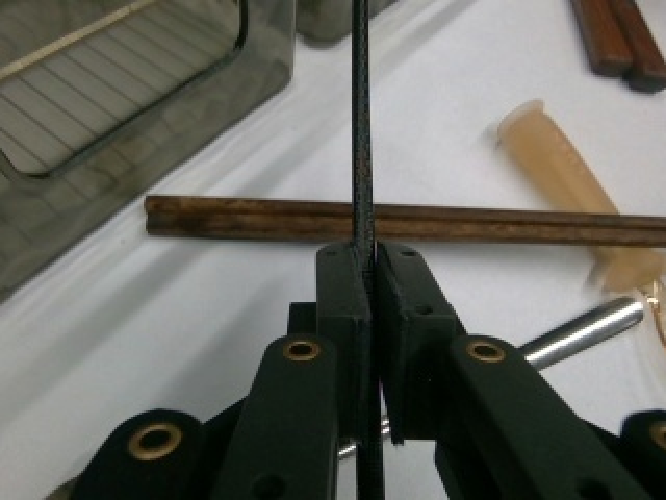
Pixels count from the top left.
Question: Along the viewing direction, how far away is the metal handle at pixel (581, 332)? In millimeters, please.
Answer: About 147 mm

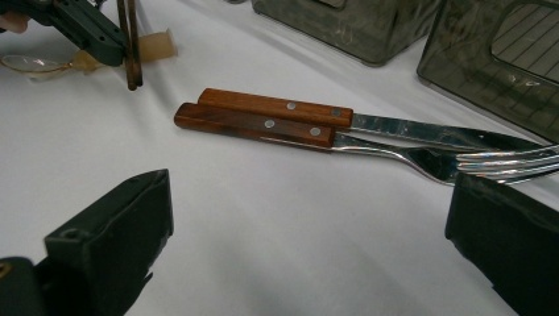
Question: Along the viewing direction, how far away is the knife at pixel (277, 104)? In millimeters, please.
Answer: About 172 mm

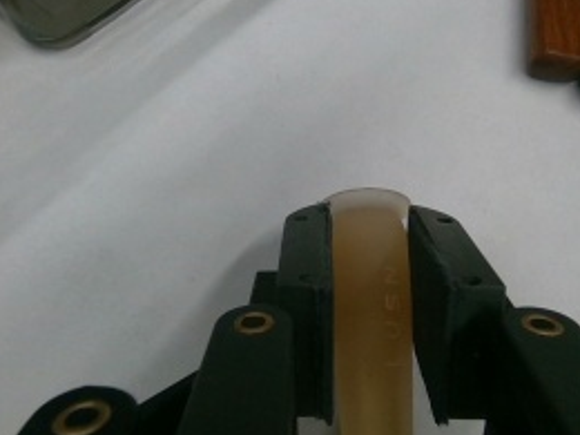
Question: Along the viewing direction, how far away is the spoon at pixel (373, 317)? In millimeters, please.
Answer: About 81 mm

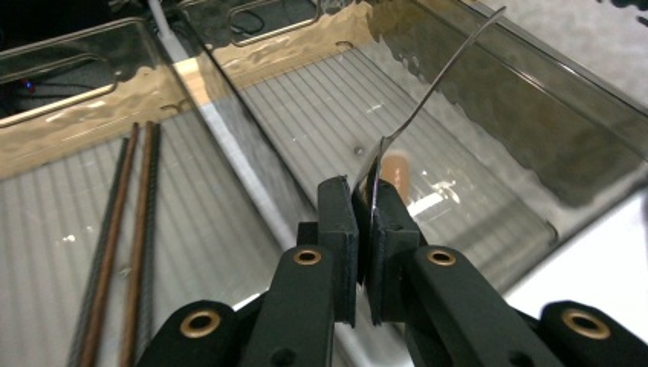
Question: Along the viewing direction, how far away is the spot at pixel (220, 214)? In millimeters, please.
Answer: About 220 mm

